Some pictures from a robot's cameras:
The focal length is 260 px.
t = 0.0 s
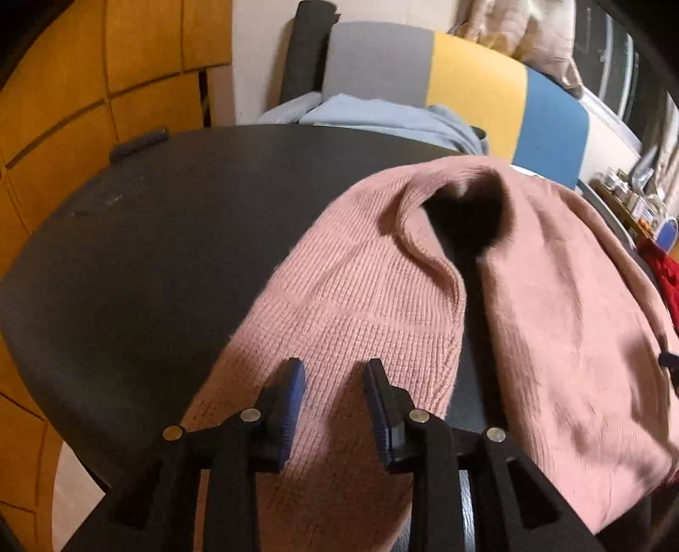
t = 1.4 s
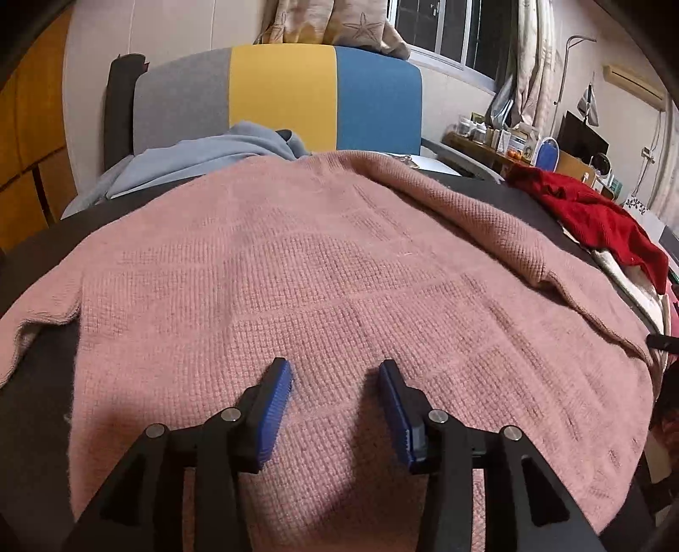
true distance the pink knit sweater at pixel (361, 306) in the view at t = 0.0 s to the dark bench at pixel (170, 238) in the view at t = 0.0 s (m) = 0.184
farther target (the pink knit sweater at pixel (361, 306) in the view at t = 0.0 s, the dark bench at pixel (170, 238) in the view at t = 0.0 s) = dark bench
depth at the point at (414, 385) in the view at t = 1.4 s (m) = 0.112
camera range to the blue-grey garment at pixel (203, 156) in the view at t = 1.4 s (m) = 0.549
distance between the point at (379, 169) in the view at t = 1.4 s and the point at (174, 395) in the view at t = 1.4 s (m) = 0.314
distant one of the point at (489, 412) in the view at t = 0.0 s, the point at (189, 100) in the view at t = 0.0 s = point at (189, 100) in the view at t = 0.0 s
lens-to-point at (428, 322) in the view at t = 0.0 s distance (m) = 0.143
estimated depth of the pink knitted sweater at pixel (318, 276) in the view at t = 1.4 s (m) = 0.165
